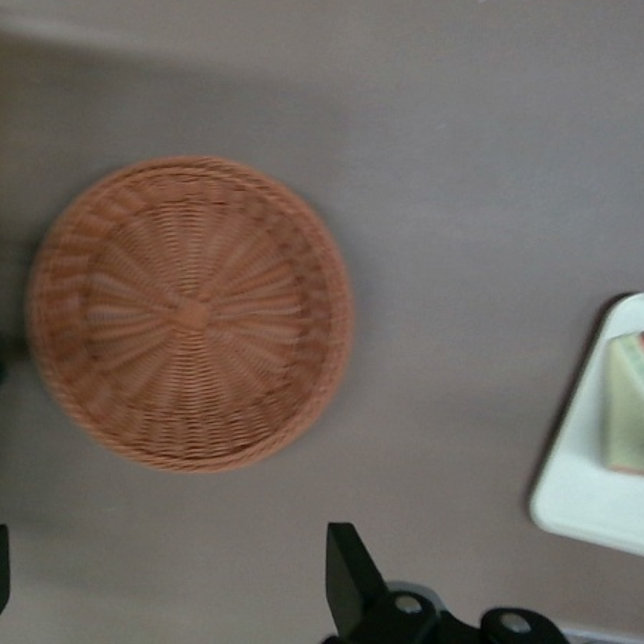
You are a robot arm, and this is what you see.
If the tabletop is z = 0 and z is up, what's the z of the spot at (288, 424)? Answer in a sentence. Its height is 0.05 meters.
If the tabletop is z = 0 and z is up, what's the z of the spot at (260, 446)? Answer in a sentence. Its height is 0.05 meters.
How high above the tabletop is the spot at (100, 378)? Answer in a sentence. It's 0.02 meters up.
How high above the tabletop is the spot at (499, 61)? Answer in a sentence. Its height is 0.00 meters.
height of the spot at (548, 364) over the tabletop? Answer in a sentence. Its height is 0.00 meters.
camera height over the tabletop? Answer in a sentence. It's 0.54 meters up.
